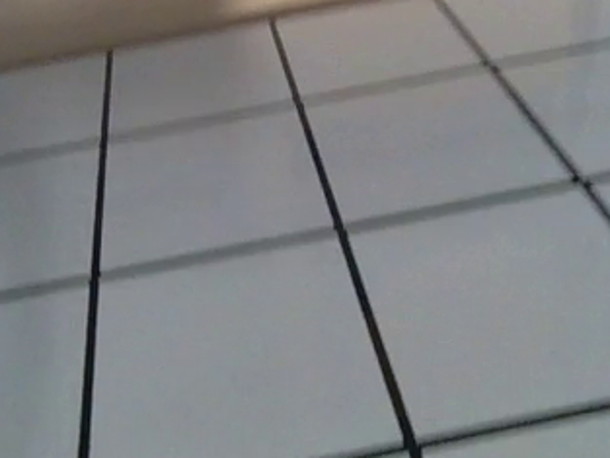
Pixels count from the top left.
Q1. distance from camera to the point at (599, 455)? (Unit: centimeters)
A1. About 23.0 cm from the camera.

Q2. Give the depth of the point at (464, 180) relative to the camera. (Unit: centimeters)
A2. The depth is 32.8 cm.

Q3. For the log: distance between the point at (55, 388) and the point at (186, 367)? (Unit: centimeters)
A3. They're about 4.6 cm apart.

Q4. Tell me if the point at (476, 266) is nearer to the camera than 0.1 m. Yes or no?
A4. no

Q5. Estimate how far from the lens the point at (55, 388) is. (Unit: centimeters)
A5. The point at (55, 388) sits about 26.6 cm away.

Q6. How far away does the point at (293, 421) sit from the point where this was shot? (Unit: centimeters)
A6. 24.7 cm from the camera.

